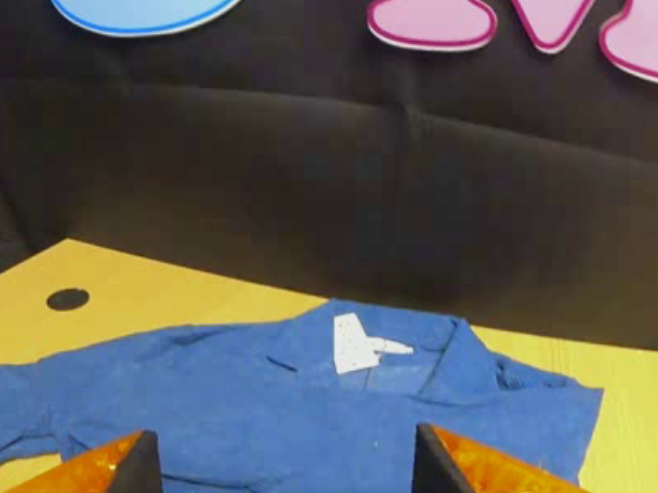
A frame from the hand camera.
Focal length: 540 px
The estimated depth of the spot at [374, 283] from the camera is 59.2 cm.
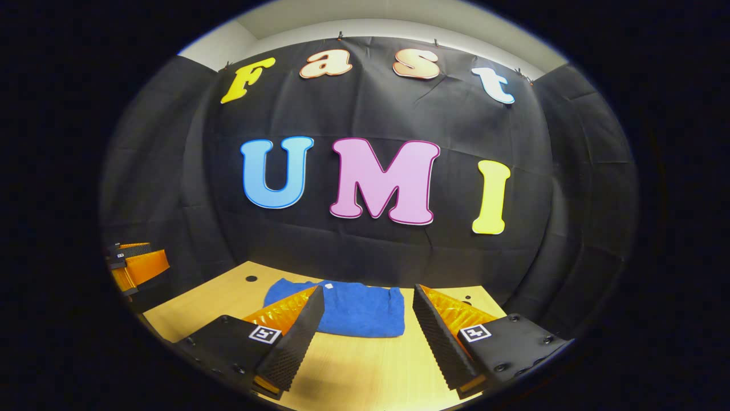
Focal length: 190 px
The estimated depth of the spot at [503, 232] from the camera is 57.3 cm.
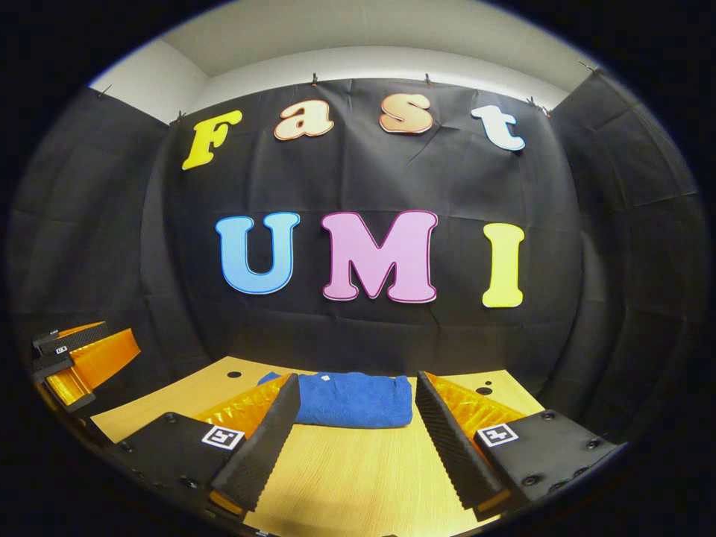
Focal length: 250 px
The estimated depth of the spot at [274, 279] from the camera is 78.2 cm.
